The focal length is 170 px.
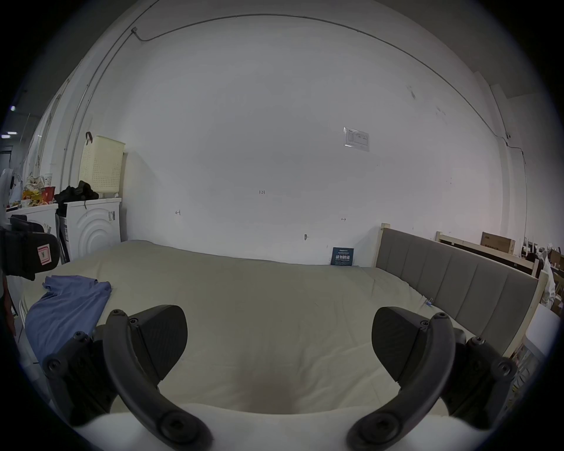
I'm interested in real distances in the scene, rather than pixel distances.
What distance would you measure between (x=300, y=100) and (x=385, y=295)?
4.596 ft

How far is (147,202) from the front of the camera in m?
1.102

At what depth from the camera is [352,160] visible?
44.25 inches

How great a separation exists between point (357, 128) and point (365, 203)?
0.599 meters

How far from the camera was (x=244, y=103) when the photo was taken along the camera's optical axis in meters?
1.031

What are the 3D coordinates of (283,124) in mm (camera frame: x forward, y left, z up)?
(1071, -11, 732)

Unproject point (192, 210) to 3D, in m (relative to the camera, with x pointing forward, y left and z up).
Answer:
(1.130, 0.665, 0.116)

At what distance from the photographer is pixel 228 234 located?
3.816 ft

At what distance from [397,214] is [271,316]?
1275 mm

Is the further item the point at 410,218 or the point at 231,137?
the point at 410,218

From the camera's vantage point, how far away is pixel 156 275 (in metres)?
0.643

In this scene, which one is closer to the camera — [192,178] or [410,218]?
[192,178]

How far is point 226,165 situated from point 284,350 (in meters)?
1.128

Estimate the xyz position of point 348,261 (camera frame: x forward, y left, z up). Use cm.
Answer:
(122.3, -52.0, -28.1)

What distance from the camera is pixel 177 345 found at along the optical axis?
62 mm

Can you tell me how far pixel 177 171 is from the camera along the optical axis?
1084mm

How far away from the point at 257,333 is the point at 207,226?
2.998 ft

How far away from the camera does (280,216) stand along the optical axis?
45.73 inches

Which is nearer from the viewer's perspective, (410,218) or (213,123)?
(213,123)

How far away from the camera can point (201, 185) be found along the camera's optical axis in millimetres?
1109

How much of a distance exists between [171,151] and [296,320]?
1421mm
